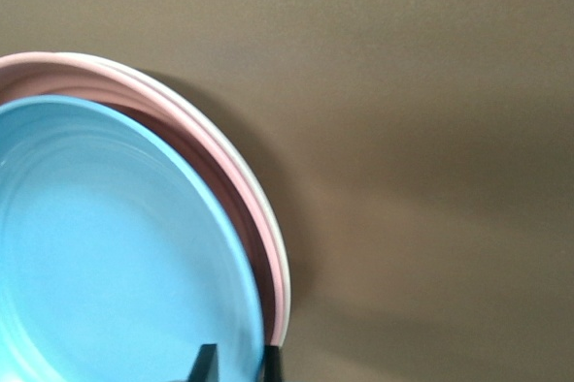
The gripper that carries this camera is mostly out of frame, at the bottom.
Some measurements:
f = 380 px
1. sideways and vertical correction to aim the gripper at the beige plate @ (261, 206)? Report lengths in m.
0.009 to the right, 0.071 up
